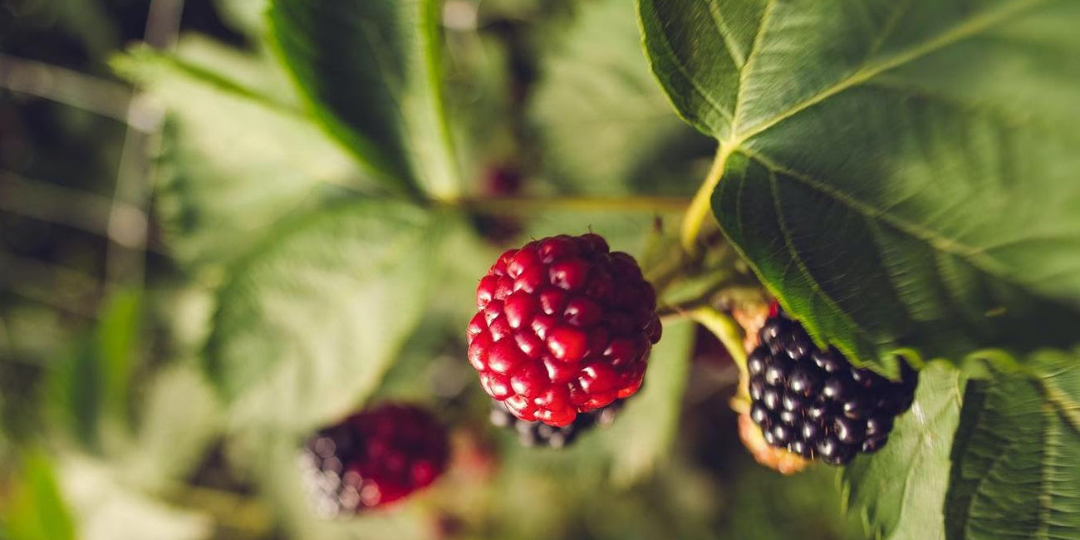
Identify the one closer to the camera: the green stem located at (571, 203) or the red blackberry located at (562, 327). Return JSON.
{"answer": "red blackberry"}
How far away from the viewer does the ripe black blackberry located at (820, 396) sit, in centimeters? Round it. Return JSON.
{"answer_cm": 9}
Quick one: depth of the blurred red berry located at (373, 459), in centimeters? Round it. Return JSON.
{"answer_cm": 15}
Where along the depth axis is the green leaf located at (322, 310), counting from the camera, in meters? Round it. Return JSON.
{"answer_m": 0.13}
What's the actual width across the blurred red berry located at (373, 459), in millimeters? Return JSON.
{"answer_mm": 16}
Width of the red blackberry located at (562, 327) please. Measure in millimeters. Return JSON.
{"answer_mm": 20}
